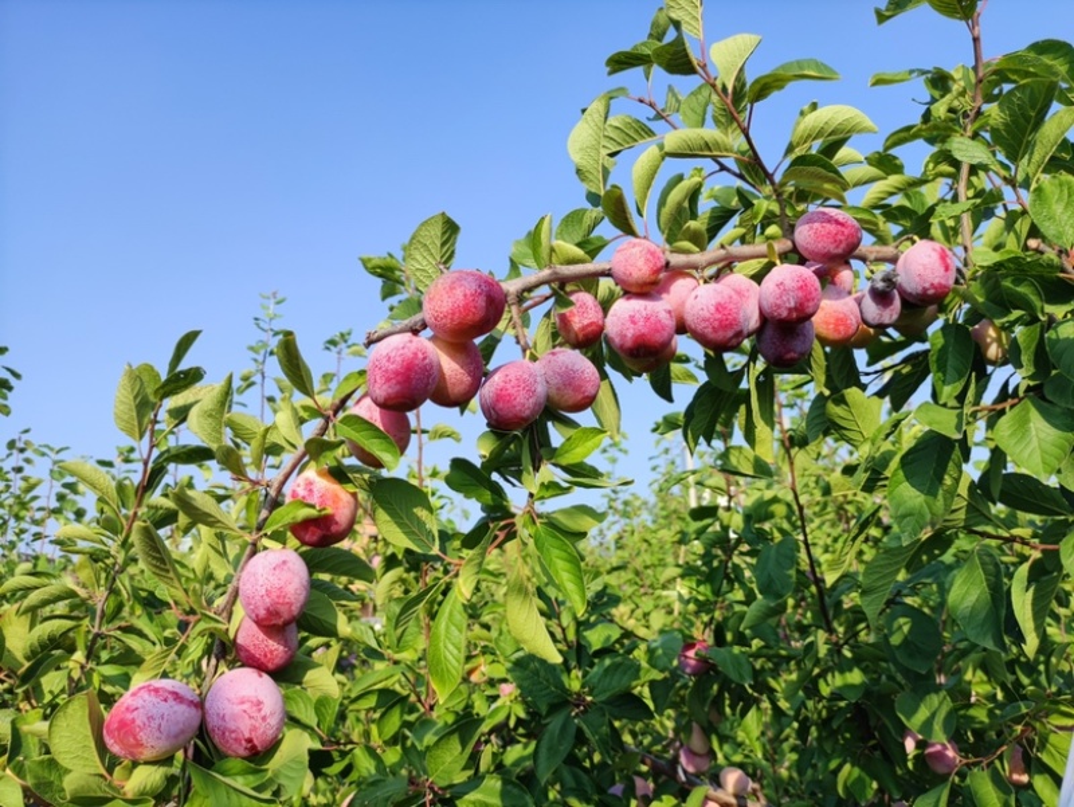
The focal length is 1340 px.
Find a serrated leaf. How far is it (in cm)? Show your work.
Location: (447, 645)
Opposite edges: (442, 700), (453, 588)
Apparent span = √((453 - 442)² + (700 - 588)²) = 113 px
Physical span ≈ 6.2 cm
Distance = focal length × physical span / apparent span = 1340 × 6.2 / 113 = 73.5 cm
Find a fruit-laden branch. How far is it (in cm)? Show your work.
Location: (671, 262)
Opposite edges: (365, 335), (897, 250)
Apparent span = √((897 - 365)² + (335 - 250)²) = 539 px
Physical span ≈ 32.8 cm
Distance = focal length × physical span / apparent span = 1340 × 32.8 / 539 = 81.5 cm
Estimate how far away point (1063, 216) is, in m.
0.768
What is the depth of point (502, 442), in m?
0.783
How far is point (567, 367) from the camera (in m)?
0.779
